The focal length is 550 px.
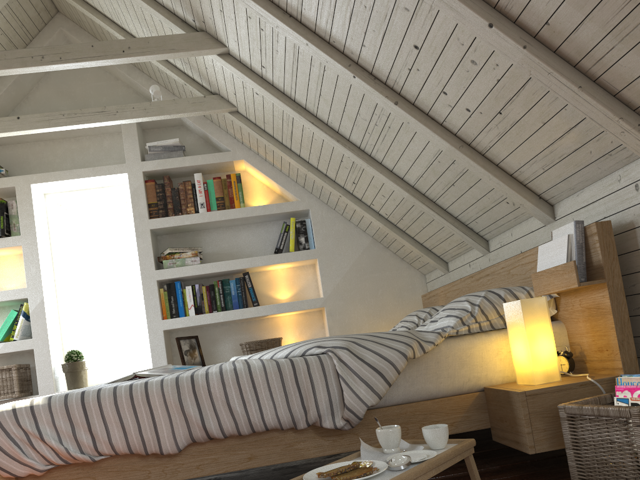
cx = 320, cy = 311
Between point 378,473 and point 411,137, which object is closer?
point 378,473

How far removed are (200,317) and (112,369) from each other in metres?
0.77

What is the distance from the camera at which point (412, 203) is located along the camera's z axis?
262 cm

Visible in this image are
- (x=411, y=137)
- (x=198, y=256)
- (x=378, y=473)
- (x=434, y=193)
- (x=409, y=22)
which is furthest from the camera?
(x=198, y=256)

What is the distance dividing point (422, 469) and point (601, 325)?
79cm

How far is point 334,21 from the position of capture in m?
1.82

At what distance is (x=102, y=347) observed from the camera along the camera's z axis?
3780mm

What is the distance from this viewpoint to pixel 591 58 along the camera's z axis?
1307 millimetres

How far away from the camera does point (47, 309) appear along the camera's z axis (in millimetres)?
3452

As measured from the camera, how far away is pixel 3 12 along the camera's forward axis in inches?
127

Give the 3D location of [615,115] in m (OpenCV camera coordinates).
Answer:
(0.73, -0.48, 1.36)

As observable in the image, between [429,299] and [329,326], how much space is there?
676mm

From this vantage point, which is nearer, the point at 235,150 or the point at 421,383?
the point at 421,383

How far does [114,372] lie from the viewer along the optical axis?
3.70m

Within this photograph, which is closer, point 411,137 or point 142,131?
point 411,137

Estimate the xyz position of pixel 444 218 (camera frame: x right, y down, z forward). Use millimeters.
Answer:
(576, -432, 2550)

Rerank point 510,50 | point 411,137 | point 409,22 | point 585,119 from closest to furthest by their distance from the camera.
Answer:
1. point 510,50
2. point 585,119
3. point 409,22
4. point 411,137

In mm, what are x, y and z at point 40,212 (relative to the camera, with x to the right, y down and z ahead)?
(-1814, -640, 3565)

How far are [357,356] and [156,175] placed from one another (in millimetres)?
2558

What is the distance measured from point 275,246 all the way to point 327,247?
40cm

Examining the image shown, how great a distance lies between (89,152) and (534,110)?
3092mm

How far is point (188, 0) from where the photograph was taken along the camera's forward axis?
91.6 inches

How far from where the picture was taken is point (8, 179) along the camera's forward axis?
3.47 m
